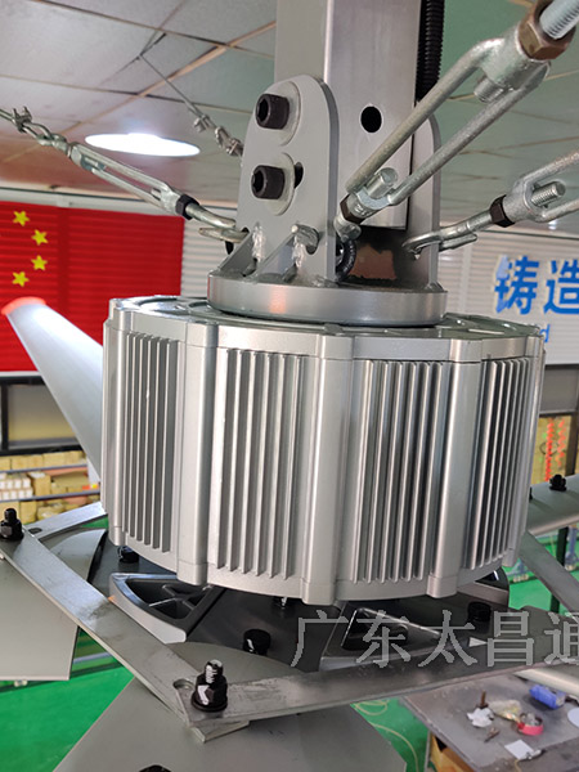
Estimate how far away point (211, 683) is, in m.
0.426
